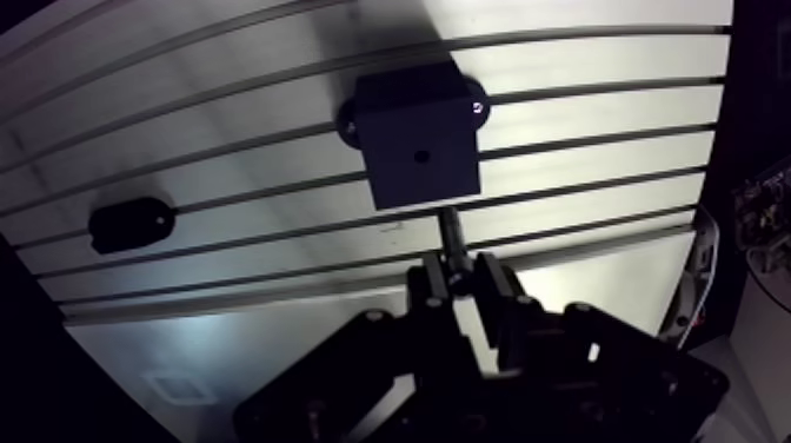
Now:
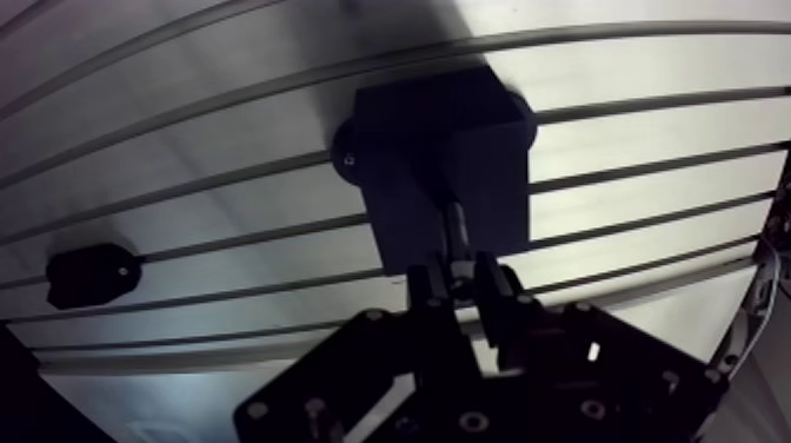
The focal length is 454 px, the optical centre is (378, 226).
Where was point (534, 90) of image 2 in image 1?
[489, 78]
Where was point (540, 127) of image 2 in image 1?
[493, 107]
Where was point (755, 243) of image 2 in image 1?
[692, 212]
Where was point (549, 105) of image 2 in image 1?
[501, 89]
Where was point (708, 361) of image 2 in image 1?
[662, 320]
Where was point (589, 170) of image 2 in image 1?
[537, 141]
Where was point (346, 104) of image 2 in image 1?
[348, 87]
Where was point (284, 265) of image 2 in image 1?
[294, 215]
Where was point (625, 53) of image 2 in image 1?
[564, 50]
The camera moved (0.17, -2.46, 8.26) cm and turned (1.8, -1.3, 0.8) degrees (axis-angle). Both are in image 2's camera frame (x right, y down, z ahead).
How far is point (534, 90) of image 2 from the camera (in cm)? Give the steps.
Same point in image 1: (489, 78)
Lens distortion: too large to triangulate
Depth by eye ≈ 23.7 cm
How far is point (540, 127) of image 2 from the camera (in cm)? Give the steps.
Same point in image 1: (493, 107)
Lens distortion: too large to triangulate
Depth by eye ≈ 25.2 cm
